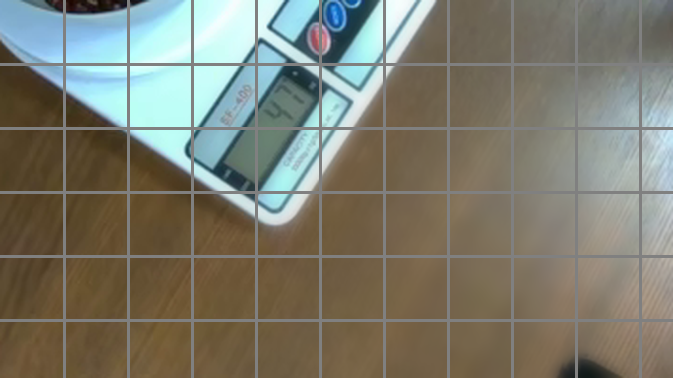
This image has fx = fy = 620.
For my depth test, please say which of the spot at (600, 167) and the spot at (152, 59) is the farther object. It would be the spot at (600, 167).
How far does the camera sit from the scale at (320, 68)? Estimated at 303mm.
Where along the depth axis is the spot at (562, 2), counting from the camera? Its depth is about 337mm.
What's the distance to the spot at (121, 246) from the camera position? Close to 303mm.
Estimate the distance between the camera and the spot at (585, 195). It's about 330mm away.
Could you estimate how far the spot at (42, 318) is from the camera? 296mm from the camera.
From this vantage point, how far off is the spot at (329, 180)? Estimated at 317mm.
